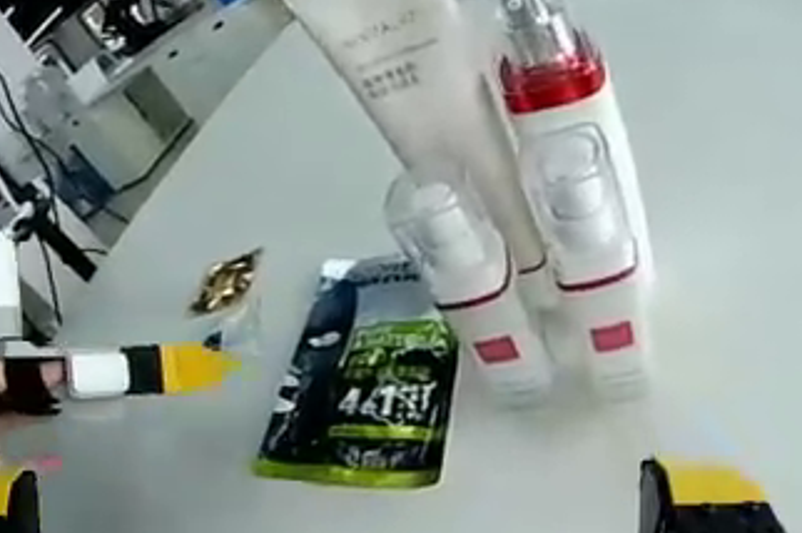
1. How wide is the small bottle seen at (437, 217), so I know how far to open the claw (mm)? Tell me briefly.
Approximately 29 mm.
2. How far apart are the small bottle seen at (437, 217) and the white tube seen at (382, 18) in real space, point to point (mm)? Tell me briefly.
About 76 mm, straight-line.
